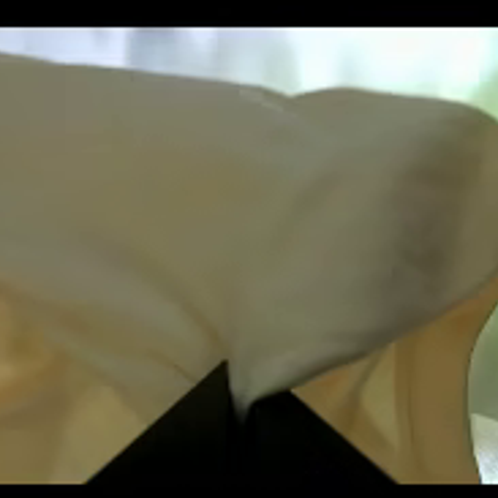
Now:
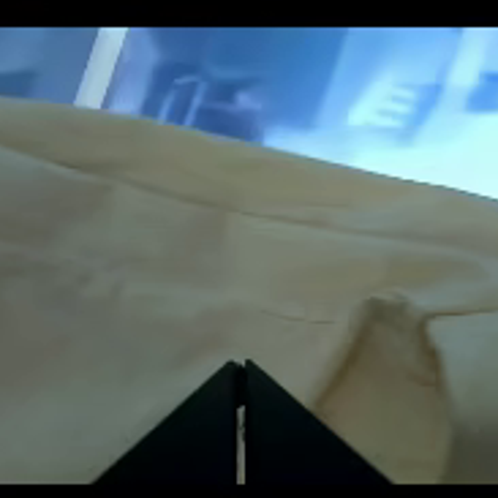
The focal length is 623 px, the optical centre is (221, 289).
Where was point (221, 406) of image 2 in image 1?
on the gripper
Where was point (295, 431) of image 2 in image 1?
on the gripper
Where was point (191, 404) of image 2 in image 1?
on the gripper
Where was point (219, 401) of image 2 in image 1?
on the gripper
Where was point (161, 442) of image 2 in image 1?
on the gripper
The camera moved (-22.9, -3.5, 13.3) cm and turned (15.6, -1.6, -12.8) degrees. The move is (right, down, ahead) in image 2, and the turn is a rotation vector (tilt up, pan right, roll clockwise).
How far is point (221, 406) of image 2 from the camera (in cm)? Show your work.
In image 1: it moves with the camera, so can't triangulate
Depth by eye: about 13.5 cm
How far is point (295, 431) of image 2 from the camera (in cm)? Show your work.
In image 1: it moves with the camera, so can't triangulate
Depth by eye: about 12.2 cm
